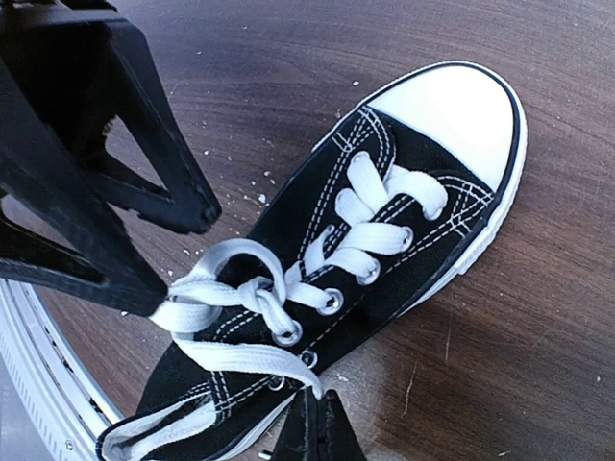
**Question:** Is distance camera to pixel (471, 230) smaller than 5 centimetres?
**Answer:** no

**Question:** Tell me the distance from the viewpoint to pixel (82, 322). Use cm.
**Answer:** roughly 21.9 centimetres

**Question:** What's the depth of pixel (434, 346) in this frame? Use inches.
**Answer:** roughly 5.3 inches

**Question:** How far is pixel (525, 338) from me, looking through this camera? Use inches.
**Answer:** roughly 4.8 inches

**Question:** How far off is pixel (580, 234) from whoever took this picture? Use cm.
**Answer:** roughly 12.2 centimetres

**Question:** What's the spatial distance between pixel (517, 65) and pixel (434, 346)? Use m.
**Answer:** roughly 0.168 metres

